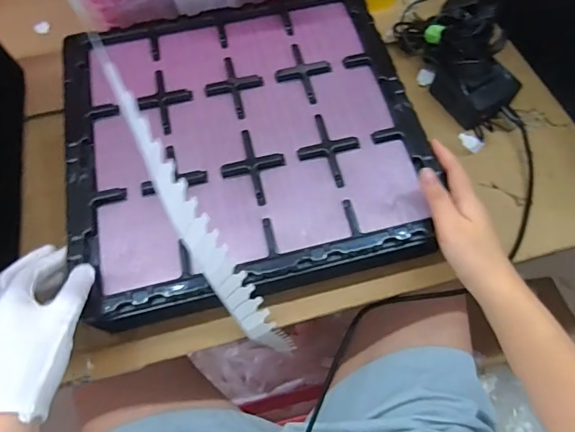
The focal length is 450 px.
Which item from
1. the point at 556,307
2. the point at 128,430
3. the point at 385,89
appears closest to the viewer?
the point at 385,89

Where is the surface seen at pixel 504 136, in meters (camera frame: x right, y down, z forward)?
(0.262, -0.098, 0.533)

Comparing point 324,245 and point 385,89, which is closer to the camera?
point 324,245

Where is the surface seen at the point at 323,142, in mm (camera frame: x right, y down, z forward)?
(38, -81, 470)

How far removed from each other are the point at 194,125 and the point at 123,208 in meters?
0.117

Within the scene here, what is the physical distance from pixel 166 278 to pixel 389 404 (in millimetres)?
293

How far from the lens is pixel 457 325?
1.902ft

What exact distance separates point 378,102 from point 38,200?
0.402 m

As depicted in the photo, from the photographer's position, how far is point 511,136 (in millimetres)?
530

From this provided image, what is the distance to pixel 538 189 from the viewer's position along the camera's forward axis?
1.666 ft

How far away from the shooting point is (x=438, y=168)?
449mm

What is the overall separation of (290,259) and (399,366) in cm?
23.3

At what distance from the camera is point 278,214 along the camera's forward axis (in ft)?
1.453

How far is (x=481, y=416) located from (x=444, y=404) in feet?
0.240

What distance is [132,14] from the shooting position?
56.2cm

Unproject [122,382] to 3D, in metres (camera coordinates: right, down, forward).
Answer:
(-0.214, 0.212, 0.608)

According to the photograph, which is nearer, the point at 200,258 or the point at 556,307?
the point at 200,258

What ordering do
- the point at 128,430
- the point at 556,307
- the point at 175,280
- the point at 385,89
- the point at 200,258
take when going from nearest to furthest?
the point at 200,258 → the point at 175,280 → the point at 385,89 → the point at 128,430 → the point at 556,307

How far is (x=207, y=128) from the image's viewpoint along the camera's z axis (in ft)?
1.586

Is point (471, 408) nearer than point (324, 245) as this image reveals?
No

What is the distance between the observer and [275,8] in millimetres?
536

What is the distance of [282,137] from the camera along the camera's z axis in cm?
47.6

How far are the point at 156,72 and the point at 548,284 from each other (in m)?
0.819
